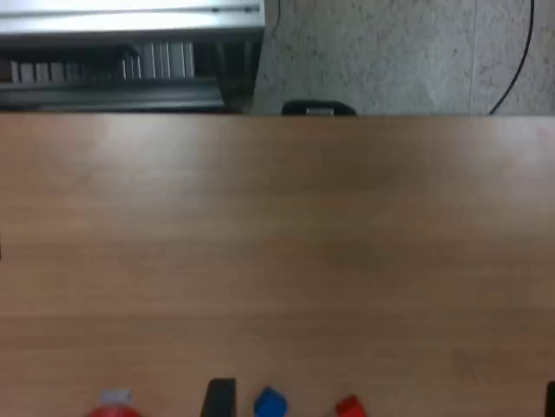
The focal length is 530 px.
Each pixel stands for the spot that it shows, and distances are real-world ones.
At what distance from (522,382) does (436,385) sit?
98 mm

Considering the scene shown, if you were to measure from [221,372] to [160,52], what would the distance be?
0.75m

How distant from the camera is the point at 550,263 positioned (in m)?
0.59

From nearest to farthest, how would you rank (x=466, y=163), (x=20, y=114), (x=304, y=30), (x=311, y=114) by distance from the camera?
(x=20, y=114), (x=466, y=163), (x=311, y=114), (x=304, y=30)

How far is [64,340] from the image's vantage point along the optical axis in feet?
1.83

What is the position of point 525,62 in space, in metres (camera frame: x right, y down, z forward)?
(0.611, -0.362, 1.319)

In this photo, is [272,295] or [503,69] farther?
[503,69]

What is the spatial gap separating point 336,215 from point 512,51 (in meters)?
0.99

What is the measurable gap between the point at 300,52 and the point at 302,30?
50 mm

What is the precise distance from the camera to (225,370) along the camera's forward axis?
57.2 cm

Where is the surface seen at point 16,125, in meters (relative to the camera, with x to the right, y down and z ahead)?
(-0.260, -0.085, 0.537)

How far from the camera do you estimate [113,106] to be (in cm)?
109.1

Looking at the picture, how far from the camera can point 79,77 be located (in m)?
1.10

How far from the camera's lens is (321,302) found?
1.881 feet

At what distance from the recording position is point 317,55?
126.6 centimetres

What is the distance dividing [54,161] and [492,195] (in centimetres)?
46.1

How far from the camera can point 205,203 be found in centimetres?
55.6

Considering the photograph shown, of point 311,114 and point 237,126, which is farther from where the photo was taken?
point 311,114

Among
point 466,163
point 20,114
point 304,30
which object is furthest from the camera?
point 304,30

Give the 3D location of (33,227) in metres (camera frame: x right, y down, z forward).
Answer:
(-0.249, 0.017, 0.547)

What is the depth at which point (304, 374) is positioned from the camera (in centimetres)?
57.8

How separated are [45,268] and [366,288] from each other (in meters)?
0.34

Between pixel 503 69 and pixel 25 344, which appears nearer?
pixel 25 344
